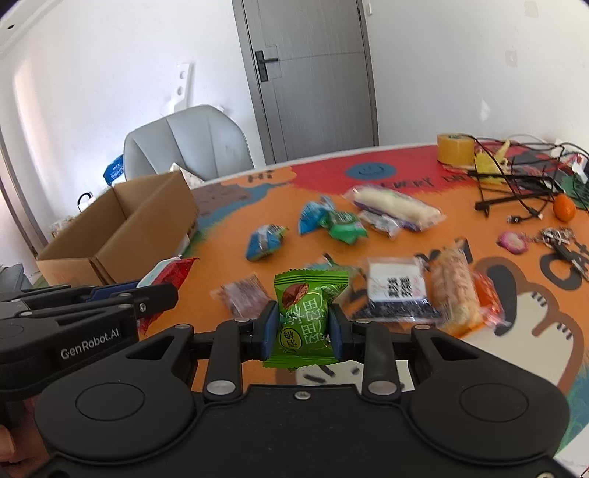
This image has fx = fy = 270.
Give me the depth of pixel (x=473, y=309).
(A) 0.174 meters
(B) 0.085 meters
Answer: (A) 0.174 meters
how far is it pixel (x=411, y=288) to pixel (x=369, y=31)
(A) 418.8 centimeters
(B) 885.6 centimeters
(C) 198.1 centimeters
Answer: (C) 198.1 centimeters
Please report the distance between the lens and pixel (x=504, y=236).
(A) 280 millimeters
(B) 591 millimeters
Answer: (A) 280 millimeters
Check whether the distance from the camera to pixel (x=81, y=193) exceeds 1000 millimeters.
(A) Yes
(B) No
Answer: (A) Yes
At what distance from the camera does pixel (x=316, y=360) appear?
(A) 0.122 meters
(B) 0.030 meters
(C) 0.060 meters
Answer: (A) 0.122 meters
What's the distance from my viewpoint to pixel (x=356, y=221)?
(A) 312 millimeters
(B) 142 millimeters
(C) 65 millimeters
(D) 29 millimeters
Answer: (A) 312 millimeters
